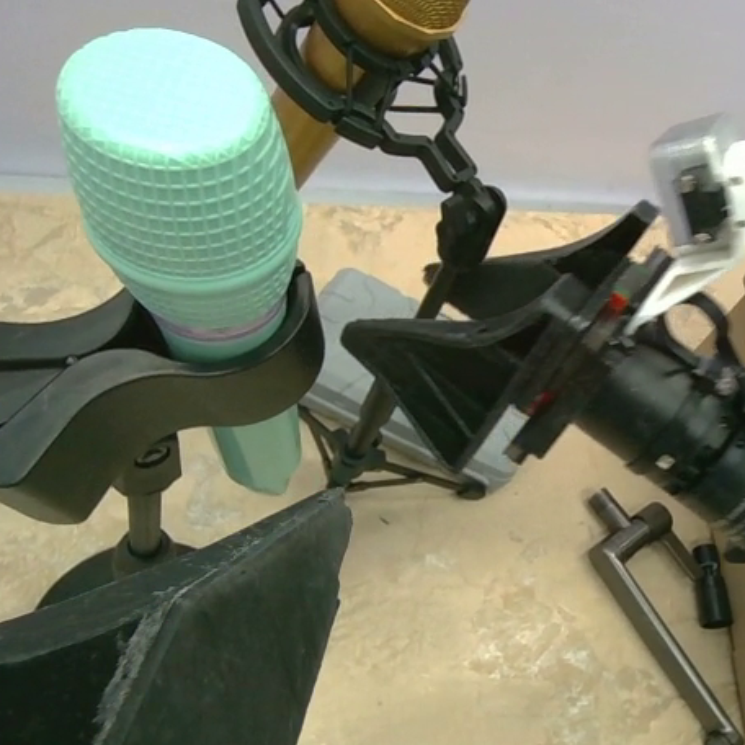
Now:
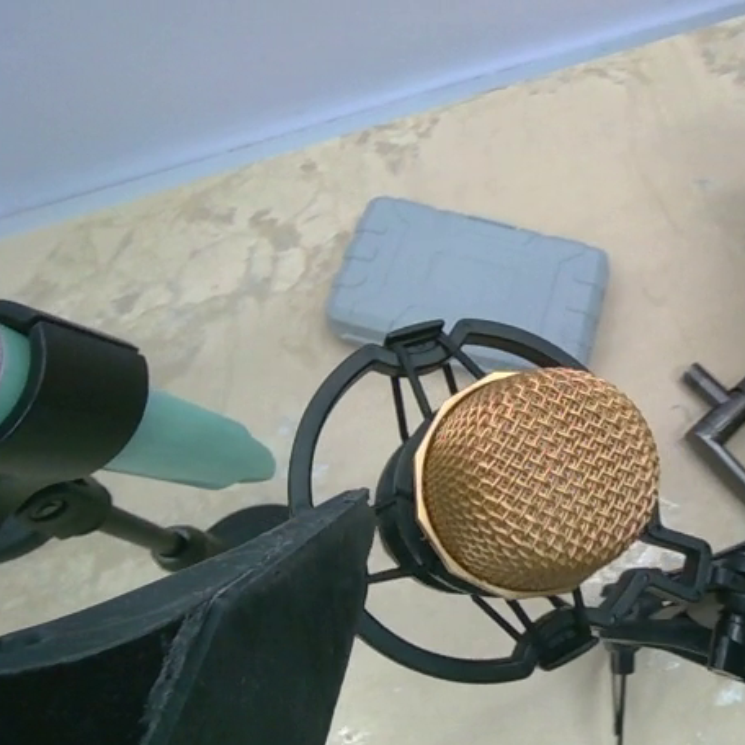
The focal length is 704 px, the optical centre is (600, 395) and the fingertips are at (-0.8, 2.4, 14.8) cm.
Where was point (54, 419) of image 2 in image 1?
[285, 357]
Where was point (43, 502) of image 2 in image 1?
[153, 448]
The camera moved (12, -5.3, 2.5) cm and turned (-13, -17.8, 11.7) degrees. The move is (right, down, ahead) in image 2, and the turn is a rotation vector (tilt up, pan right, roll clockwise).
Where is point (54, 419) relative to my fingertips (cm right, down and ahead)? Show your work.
Same point in image 1: (285, 357)
Lens distortion: small
Without the rotation = (285, 357) rotated by (13, 17.8, -11.7) degrees = (500, 243)
Parallax in x = 500 − 54 = 446 px
Pixels from centre = 500 − 600 = -100 px
Depth = (focal length × move right − pixels from centre × move ahead) ÷ parallax = (704 × 12 − (-100) × 2.5) ÷ 446 = (8448 − (-250)) ÷ 446 = 8698 ÷ 446 = 19.5 cm
Right of the camera ≈ -15.4 cm
Down from the camera ≈ 0.7 cm
Offset = (right, down, depth) − fingertips = (-15.4, 0.7, 19.5) − (-0.8, 2.4, 14.8) = (-14.6, -1.7, 4.7) cm
Between the fingers? no
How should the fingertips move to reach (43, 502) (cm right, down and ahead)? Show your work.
Same point in image 1: (153, 448)
Lens distortion: small
Without the rotation = (153, 448) rotated by (13, 17.8, -11.7) degrees = (418, 349)
Parallax in x = 418 − 43 = 375 px
Pixels from centre = 418 − 600 = -182 px
Depth = (focal length × move right − pixels from centre × move ahead) ÷ parallax = (704 × 12 − (-182) × 2.5) ÷ 375 = (8448 − (-455)) ÷ 375 = 8903 ÷ 375 = 23.7 cm
Right of the camera ≈ -19.1 cm
Down from the camera ≈ 3.7 cm
Offset = (right, down, depth) − fingertips = (-19.1, 3.7, 23.7) − (-0.8, 2.4, 14.8) = (-18.3, 1.3, 8.9) cm
Between the fingers? no
